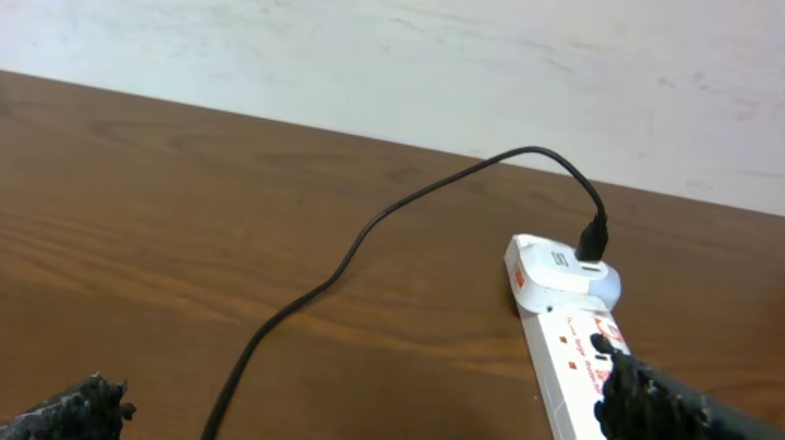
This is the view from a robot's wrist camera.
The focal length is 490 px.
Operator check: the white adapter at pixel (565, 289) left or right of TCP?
Right
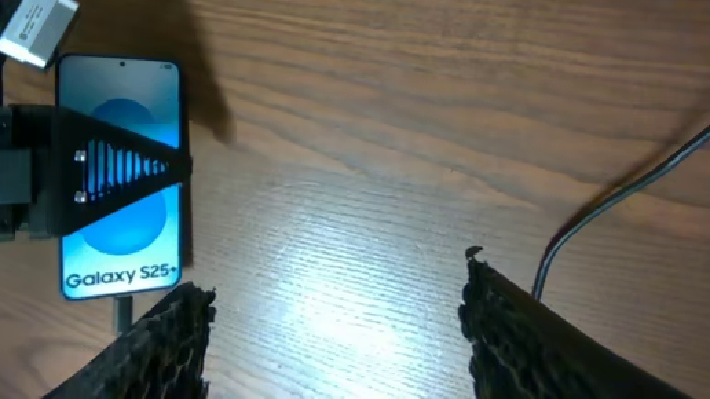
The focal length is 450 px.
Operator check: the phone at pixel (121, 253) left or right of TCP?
Left
